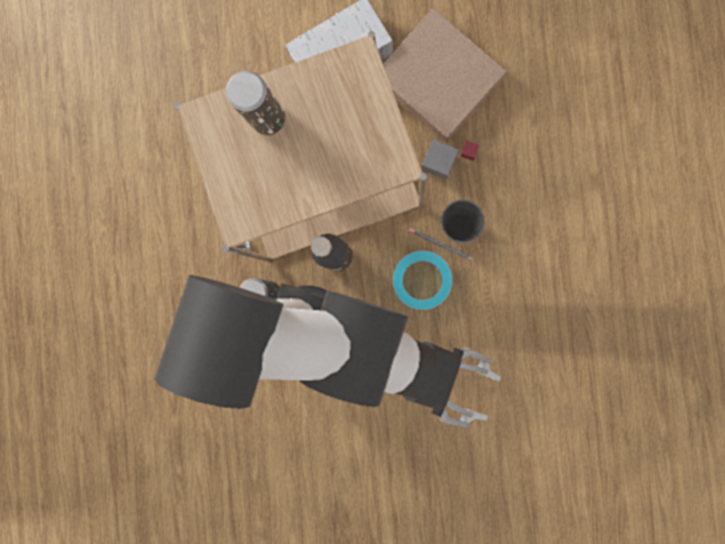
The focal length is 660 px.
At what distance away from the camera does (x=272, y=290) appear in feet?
3.917

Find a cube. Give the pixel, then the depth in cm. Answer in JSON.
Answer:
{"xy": [439, 159], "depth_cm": 121.6}

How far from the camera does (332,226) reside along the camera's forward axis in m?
1.262

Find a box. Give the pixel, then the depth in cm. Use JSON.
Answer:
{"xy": [441, 75], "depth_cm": 123.0}

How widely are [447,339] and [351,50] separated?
564 millimetres

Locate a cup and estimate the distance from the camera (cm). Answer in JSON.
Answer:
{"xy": [463, 220], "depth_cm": 125.5}

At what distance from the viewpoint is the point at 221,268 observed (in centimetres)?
129.3

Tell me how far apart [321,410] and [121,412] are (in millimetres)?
391

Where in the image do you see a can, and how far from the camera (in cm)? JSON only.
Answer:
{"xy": [255, 103], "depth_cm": 84.8}

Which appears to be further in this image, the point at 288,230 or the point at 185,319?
the point at 288,230

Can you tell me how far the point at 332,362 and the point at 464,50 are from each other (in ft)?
2.575

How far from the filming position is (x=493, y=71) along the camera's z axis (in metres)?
1.223

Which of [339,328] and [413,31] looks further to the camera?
[413,31]

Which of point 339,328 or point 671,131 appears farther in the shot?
point 671,131

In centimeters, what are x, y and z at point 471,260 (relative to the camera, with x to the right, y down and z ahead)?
(20.8, -2.2, 125.5)

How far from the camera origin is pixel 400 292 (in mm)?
1239

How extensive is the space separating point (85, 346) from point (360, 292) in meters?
0.549

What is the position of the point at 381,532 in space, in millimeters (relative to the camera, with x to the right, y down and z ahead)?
(37, 493, 1247)

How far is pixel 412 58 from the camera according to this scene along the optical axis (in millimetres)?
1236

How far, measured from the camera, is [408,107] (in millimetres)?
1256

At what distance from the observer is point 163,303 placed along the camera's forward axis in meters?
1.299
